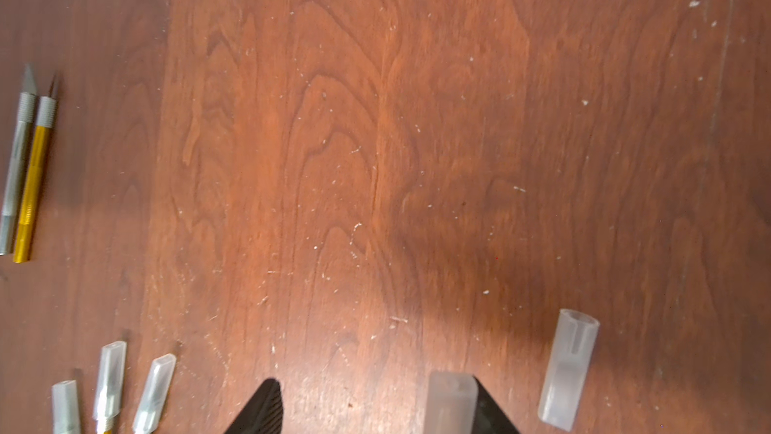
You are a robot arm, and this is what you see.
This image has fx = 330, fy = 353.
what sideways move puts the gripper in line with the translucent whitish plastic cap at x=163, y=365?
About 117 millimeters to the left, I think.

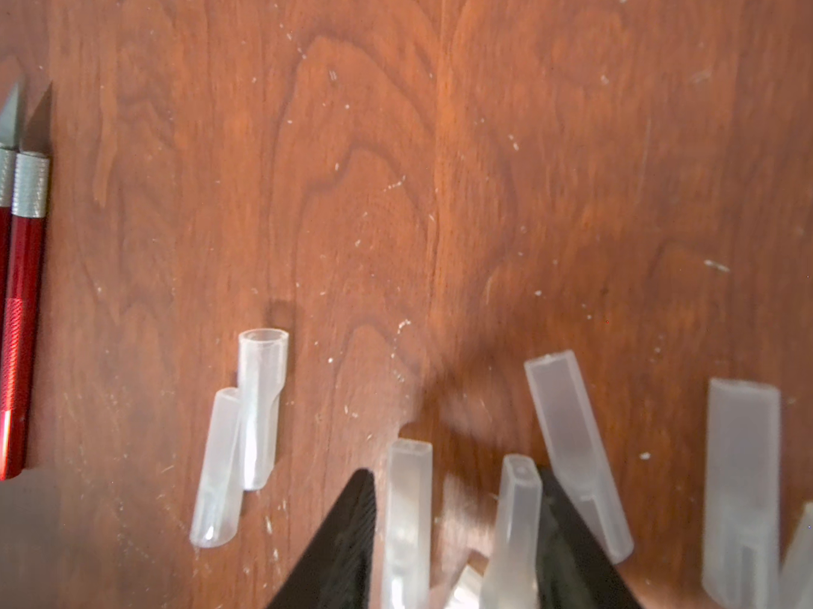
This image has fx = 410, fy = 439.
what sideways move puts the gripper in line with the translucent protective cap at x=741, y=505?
About 59 millimeters to the right, I think.

